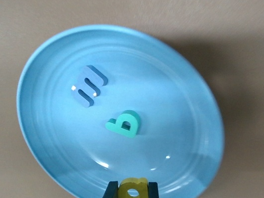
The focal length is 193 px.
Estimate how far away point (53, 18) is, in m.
0.166
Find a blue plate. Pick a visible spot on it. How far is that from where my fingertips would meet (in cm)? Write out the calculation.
Where the fingertips would meet: at (132, 193), depth: about 16.4 cm
Blue plate: at (59, 147), depth: about 21.3 cm
Ahead = object depth - fingertip depth = 21.3 - 16.4 = 4.9 cm
Right of the fingertips: about -8.4 cm
Down from the fingertips: about -3.1 cm
Total distance = sqrt(ahead^2 + right^2 + down^2) = sqrt(4.9^2 + (-8.4)^2 + (-3.1)^2) = 10.2 cm
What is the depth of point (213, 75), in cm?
16.1
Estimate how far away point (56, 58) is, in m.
0.164
